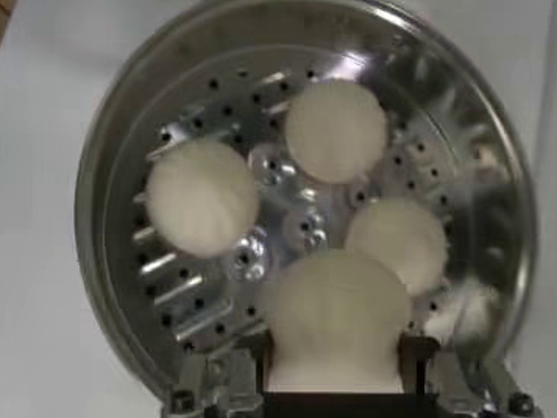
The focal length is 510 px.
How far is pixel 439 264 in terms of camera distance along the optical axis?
35.0cm

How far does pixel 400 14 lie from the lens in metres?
0.349

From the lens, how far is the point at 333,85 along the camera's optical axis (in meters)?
0.369

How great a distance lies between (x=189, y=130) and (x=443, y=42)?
189 mm

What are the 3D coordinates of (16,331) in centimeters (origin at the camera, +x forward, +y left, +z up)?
(46.2, 23.1, -10.9)

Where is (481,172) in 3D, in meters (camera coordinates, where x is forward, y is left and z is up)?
(0.377, -0.154, 0.028)

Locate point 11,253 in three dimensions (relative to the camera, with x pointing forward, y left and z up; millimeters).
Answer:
(474, 240, -40)

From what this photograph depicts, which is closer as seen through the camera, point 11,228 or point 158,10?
point 11,228

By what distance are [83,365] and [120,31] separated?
0.327 m

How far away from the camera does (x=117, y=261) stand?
13.11 inches

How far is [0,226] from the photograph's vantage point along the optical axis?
476 millimetres

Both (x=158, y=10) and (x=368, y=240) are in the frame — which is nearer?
(x=368, y=240)

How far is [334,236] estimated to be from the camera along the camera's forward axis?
1.235ft

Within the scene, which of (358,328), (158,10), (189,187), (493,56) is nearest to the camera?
(358,328)

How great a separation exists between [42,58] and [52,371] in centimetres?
29.6

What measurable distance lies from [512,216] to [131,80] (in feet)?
0.870

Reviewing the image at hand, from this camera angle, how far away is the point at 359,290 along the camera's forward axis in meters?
0.238

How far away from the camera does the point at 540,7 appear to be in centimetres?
65.0

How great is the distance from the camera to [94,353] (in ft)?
1.543

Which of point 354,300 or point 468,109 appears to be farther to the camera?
point 468,109

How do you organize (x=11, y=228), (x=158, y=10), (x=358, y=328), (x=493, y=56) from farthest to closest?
(x=493, y=56), (x=158, y=10), (x=11, y=228), (x=358, y=328)

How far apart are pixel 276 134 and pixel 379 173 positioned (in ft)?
0.277

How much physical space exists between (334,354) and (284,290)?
3.9 cm
